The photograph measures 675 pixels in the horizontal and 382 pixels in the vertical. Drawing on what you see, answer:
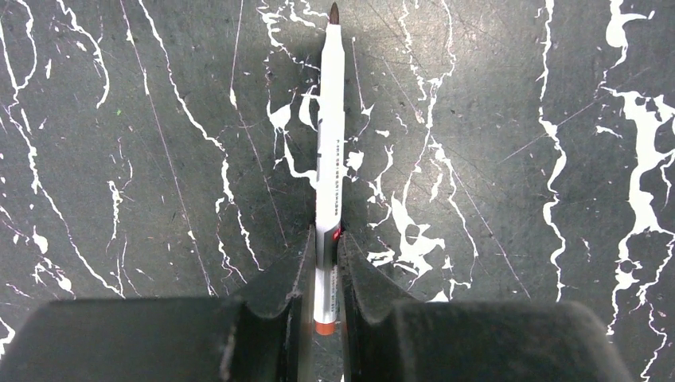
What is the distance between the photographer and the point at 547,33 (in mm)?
123

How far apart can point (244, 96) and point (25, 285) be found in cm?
14.1

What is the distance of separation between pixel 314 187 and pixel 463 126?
0.211 ft

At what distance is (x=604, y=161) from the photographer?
0.138 meters

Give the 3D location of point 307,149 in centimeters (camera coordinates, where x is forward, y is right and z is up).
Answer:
(13.8, -0.9, 1.8)

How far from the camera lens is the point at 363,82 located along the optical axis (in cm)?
13.0

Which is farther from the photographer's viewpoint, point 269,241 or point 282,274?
point 269,241

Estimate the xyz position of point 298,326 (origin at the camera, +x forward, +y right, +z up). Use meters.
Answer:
(0.067, -0.006, -0.026)

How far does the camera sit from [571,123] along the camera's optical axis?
133 mm

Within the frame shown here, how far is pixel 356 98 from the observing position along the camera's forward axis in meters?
0.132

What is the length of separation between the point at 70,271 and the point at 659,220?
10.40 inches

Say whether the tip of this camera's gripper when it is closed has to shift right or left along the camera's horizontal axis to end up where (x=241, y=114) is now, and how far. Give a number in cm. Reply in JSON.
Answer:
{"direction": "left", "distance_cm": 3.3}

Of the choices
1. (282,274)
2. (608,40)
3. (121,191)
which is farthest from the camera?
(121,191)

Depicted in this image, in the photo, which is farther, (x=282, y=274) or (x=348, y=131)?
(x=348, y=131)

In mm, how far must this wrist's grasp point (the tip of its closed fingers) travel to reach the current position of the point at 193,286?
68

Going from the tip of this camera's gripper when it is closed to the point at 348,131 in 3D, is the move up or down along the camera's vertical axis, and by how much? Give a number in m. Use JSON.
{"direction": "up", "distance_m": 0.043}

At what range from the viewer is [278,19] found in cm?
12.3

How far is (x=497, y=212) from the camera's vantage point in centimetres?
14.6

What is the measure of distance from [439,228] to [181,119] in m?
0.116

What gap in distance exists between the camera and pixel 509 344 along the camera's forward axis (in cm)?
3.1

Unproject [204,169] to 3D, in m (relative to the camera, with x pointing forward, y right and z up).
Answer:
(0.142, -0.052, 0.010)

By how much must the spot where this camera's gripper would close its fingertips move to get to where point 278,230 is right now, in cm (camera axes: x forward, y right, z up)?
(0.1, -2.1, 0.3)

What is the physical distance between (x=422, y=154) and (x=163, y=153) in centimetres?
10.5

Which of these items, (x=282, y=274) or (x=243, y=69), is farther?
(x=243, y=69)

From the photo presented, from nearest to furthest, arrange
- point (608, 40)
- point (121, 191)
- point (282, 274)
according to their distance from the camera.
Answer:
point (282, 274)
point (608, 40)
point (121, 191)

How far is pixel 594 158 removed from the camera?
5.43 inches

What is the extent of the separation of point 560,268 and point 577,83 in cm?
8.1
